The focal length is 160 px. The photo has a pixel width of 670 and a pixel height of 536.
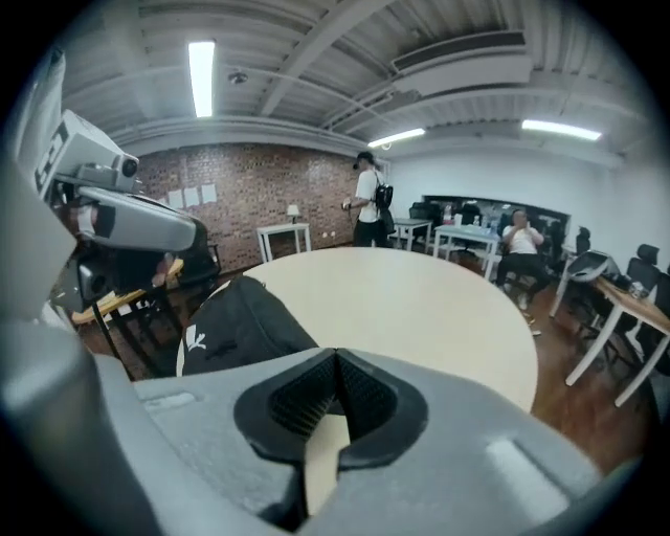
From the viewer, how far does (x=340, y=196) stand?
145.68 inches

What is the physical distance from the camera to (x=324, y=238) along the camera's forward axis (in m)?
3.73

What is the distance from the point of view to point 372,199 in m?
1.58

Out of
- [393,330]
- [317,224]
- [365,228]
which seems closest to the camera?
[393,330]

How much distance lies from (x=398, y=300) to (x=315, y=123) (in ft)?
12.48

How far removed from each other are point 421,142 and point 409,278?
3848 mm

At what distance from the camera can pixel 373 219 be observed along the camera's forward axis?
5.462 ft

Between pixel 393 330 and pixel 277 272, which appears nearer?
pixel 393 330

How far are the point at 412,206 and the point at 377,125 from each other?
6.974 ft

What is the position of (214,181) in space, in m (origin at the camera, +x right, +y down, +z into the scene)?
(-2.061, -1.454, 2.010)

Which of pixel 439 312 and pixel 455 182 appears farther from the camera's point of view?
pixel 455 182

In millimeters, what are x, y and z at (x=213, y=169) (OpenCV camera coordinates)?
(-2069, -1653, 1930)

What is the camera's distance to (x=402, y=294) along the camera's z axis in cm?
45.7

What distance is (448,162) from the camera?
2.91 metres

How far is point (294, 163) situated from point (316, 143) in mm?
687

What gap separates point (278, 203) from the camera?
9.324 feet

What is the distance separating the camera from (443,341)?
0.913 ft

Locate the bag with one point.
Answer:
[236, 320]
